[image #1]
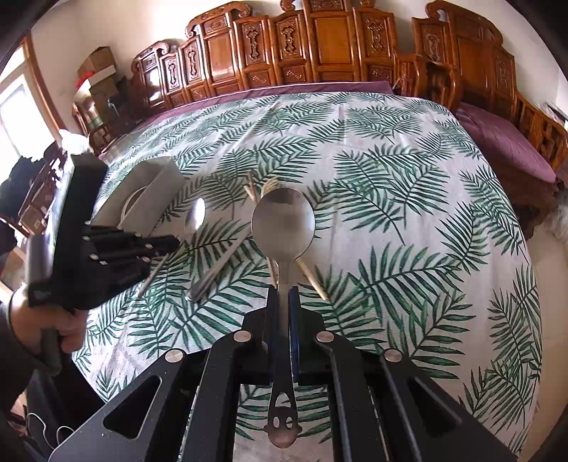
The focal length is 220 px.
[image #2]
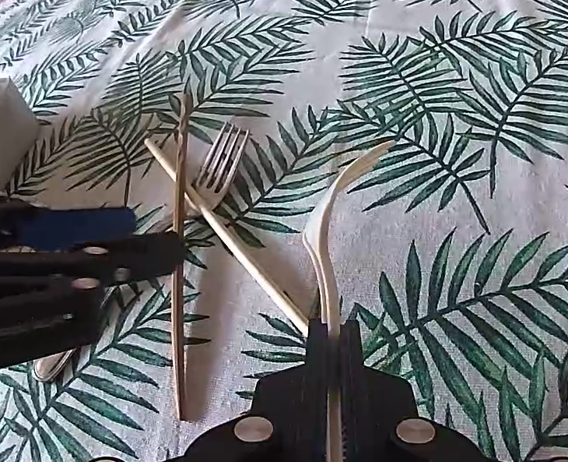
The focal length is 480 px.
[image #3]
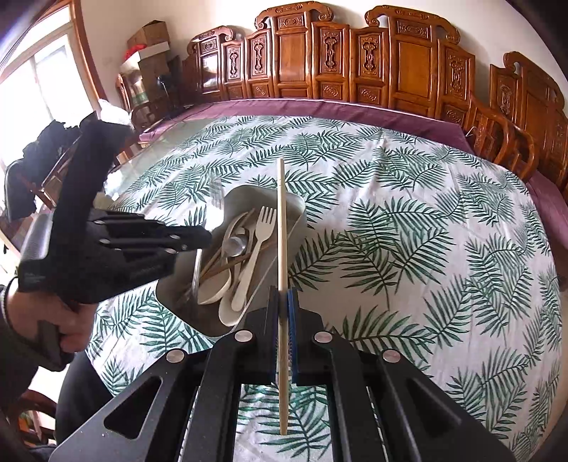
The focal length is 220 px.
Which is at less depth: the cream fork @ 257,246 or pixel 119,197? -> The nearer one is the cream fork @ 257,246.
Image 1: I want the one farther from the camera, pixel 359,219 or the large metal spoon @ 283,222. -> Pixel 359,219 sits farther back.
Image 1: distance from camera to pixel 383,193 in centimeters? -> Its depth is about 25.3 cm.
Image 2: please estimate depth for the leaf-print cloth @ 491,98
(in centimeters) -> Somewhere near 26.1 cm.
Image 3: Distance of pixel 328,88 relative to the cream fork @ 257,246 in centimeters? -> Approximately 116.8 cm.
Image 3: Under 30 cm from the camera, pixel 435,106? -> Nope.
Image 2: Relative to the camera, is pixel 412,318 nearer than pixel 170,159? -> Yep.
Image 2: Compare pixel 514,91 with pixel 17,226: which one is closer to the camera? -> Pixel 17,226 sits closer.
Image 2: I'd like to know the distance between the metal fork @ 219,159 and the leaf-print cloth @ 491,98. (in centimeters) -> My estimate is 16.9 cm.
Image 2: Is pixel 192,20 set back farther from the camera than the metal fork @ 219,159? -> Yep.
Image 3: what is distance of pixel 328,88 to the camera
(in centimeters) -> About 101.3 cm.
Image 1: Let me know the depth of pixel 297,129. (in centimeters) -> Roughly 39.2 cm.
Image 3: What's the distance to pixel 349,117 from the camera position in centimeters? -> I'd estimate 83.4 cm.
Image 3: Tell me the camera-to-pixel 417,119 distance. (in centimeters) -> Close to 79.5 cm.
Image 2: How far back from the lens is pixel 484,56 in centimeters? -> 28.2 cm, roughly.
